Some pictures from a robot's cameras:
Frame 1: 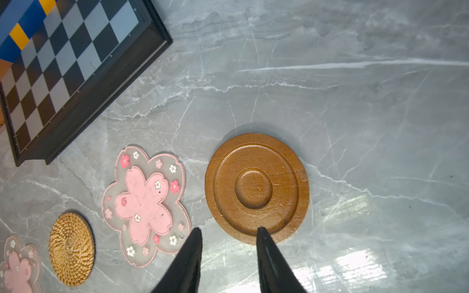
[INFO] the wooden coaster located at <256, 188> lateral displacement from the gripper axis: Right 0.032 m
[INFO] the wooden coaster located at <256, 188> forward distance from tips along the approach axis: 0.075 m
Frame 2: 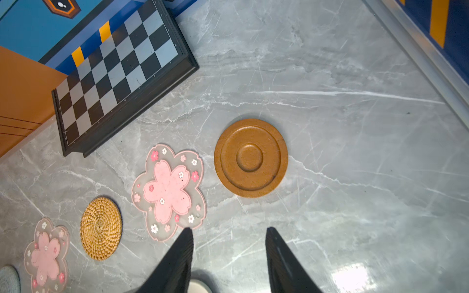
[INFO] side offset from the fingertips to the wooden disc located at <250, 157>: Right 0.036 m
